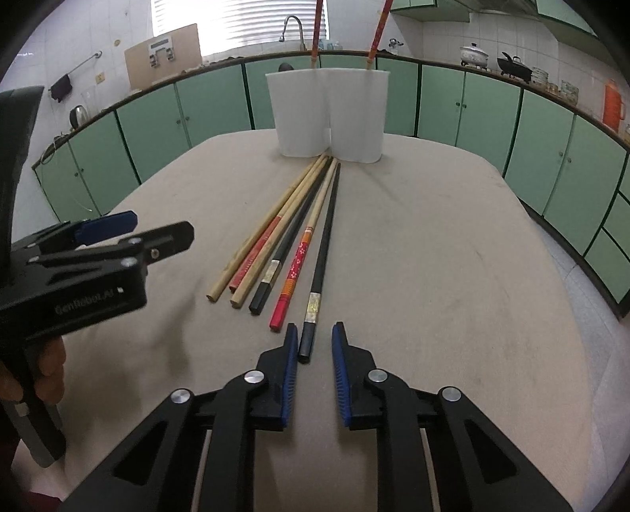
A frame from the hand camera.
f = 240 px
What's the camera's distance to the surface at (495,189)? 24.3 centimetres.
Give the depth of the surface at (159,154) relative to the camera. 127.9 centimetres.
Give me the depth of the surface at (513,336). 10.8 centimetres.
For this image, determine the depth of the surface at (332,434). 8.7 centimetres.
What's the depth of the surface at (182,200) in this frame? 26.1 centimetres.
